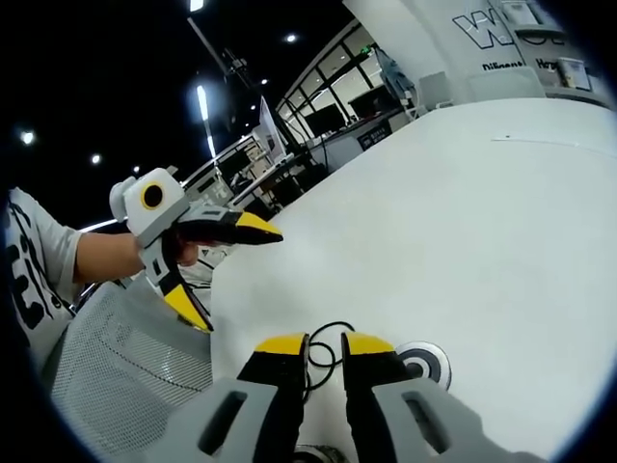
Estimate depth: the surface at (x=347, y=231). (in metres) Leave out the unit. 0.284
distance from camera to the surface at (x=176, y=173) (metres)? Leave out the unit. 3.824
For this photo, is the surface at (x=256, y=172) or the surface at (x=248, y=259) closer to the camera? surface at (x=248, y=259)
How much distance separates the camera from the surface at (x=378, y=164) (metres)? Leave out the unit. 0.463
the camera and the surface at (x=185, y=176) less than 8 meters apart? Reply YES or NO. YES.
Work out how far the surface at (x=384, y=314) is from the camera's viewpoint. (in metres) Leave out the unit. 0.145
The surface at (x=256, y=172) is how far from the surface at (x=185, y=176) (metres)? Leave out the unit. 1.996
